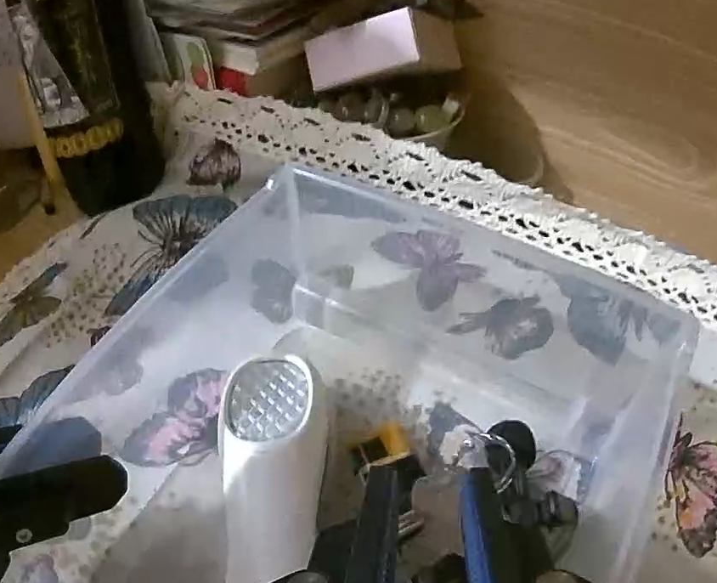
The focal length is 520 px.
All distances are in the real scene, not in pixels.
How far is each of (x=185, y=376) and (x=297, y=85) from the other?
0.624 feet

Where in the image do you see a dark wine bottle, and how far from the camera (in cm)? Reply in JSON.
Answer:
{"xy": [81, 48], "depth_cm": 24.5}

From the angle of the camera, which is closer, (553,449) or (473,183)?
(553,449)

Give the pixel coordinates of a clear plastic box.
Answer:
(488, 253)

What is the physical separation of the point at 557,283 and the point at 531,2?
206mm

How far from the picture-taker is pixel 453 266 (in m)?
0.188

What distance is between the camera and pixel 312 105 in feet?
0.973

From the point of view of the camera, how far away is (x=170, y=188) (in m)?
0.332

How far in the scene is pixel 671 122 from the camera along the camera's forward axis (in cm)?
26.2

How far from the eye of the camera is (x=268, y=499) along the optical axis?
5.82 inches

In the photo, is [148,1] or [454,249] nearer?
[454,249]

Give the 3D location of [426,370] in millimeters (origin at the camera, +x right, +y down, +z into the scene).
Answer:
(29, 33, 217)

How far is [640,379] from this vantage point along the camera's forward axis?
0.531 ft

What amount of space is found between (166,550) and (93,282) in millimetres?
160

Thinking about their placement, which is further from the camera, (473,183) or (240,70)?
(240,70)

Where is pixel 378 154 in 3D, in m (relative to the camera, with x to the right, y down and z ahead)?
(0.009, -0.074, 0.275)

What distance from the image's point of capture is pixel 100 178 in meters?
0.304

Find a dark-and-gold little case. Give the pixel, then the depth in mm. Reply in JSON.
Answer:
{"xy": [382, 449], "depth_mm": 179}

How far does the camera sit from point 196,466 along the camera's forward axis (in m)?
0.189

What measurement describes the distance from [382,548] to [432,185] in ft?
0.718
